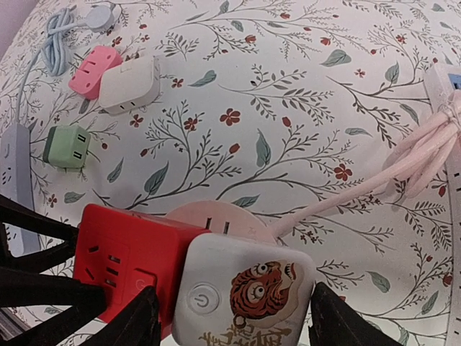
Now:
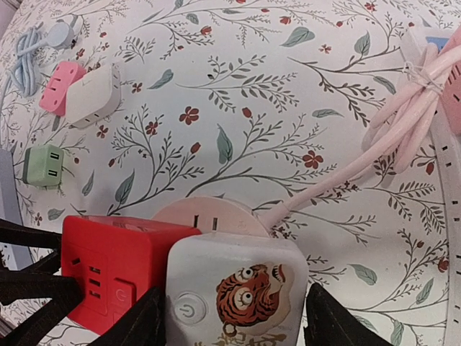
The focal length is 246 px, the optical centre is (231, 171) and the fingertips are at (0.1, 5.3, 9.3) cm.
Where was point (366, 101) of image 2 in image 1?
[393, 125]
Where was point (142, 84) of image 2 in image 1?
[184, 80]
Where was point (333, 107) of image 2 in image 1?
[364, 126]
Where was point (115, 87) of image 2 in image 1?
[156, 79]
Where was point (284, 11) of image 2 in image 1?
[325, 32]
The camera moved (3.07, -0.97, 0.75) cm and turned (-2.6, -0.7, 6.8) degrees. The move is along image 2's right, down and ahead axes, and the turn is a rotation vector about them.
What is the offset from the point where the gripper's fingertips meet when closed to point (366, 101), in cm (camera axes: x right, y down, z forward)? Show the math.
Same point in image 1: (393, 125)
Lens distortion: too large to triangulate
Depth by eye ≈ 17.2 cm
Right of the camera ≈ 10.9 cm
Down from the camera ≈ -5.6 cm
From the fingertips = (right, down, depth) − fingertips = (10.9, -5.6, 17.2) − (0.1, 5.3, 9.3) = (10.8, -10.9, 7.9) cm
Between the fingers? no
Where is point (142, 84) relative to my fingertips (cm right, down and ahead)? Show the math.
Same point in image 1: (184, 80)
Lens distortion: too large to triangulate
Depth by eye ≈ 21.6 cm
Right of the camera ≈ -8.5 cm
Down from the camera ≈ -8.4 cm
From the fingertips = (right, down, depth) − fingertips = (-8.5, -8.4, 21.6) − (0.1, 5.3, 9.3) = (-8.6, -13.7, 12.3) cm
Between the fingers? no
